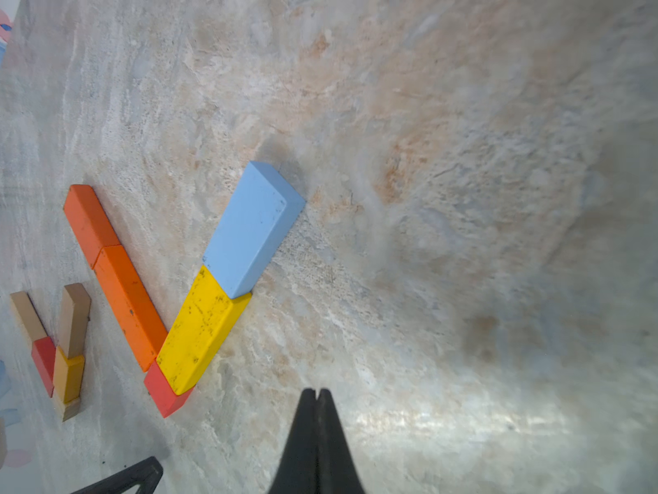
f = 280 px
- how far is it the point at (222, 257) to the darker orange block near (90, 222)
A rough figure will do. Don't use digits.
- six inches
- What depth would a depth sensor at the camera report for the darker orange block near (90, 222)? A rough figure will do. Don't use digits.
- eight inches
- Which one's nearer, the point at (395, 142) or the point at (148, 335)?
- the point at (395, 142)
- Give the depth of the point at (222, 257) relative to the camera. A rough figure will do. Don't use digits.
- six inches
- Find the depth of the point at (323, 78). A rough figure will do. Don't use digits.
- five inches
